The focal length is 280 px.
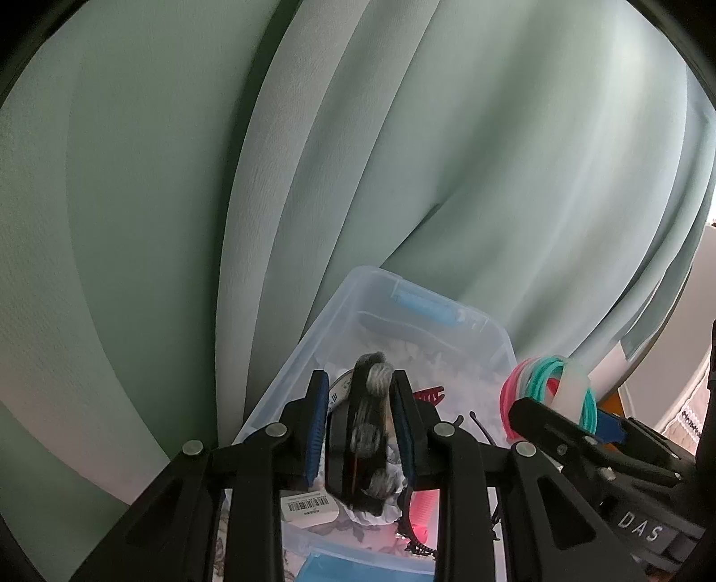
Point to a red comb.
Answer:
(428, 396)

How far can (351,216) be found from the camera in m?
0.314

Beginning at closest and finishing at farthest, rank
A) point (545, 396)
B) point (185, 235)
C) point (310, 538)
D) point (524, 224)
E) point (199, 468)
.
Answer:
point (199, 468) → point (310, 538) → point (545, 396) → point (185, 235) → point (524, 224)

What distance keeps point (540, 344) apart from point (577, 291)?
12.0 cm

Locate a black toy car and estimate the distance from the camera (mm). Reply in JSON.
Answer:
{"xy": [365, 430], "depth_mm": 90}

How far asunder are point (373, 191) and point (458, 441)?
11.14 inches

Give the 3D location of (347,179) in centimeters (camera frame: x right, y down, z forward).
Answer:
(-0.7, -12.5, 25.3)

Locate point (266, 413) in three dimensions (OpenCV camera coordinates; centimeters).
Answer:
(-5.2, 6.3, 14.9)

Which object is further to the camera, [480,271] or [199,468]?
[480,271]

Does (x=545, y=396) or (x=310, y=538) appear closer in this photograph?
(x=310, y=538)

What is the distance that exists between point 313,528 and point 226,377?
185 millimetres

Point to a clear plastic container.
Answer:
[448, 323]

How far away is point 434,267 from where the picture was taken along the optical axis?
373mm

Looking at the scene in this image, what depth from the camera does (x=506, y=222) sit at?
12.07 inches

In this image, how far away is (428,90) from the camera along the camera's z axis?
226mm

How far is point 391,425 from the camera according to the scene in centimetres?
9.4

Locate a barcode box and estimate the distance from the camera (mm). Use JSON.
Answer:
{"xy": [309, 508], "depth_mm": 175}

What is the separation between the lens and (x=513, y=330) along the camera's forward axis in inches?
16.48

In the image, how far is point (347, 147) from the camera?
0.225m

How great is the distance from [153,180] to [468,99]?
329 mm

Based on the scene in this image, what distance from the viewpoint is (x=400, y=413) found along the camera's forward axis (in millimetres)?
90
